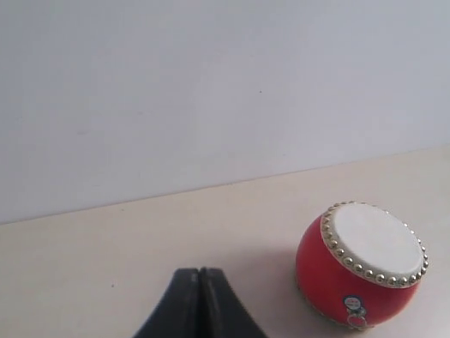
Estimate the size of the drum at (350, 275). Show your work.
Actual size ≈ 14.9 cm
Edge pixels: (324, 315), (392, 214)
Size in the image = √((392 - 324)² + (315 - 214)²) = 122 px
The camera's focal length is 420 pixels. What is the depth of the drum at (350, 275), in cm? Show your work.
Distance from the camera = focal length × actual size / size in the image = 420 × 14.9 / 122 = 51.3 cm
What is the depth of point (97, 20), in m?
0.406
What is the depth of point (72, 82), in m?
0.439
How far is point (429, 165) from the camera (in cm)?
84.7
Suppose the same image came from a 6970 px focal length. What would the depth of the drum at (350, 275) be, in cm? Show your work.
Distance from the camera = focal length × actual size / size in the image = 6970 × 14.9 / 122 = 851.3 cm
